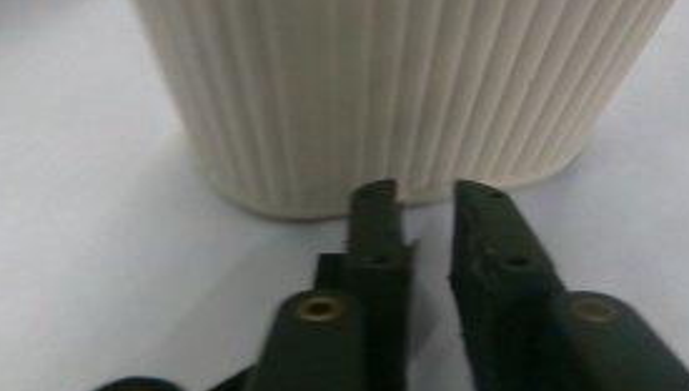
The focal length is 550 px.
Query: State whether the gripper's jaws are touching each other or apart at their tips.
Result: Apart, with a narrow gap
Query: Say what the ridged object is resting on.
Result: A plain, pale surface
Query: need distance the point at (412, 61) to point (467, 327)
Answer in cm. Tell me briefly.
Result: From the point at (412, 61) to point (467, 327) it is 4.6 centimeters.
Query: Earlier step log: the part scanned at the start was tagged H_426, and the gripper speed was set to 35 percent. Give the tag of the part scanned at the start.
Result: The part scanned at the start was tagged H_426.
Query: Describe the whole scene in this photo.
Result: A black two-fingered gripper reaches in from the bottom of the view toward a cream-coloured object with vertical ridges that narrows toward its base. The object rests on a plain, pale surface, and its top is out of view.
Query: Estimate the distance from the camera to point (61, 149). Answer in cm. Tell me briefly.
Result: The camera depth at point (61, 149) is 13.6 centimeters.
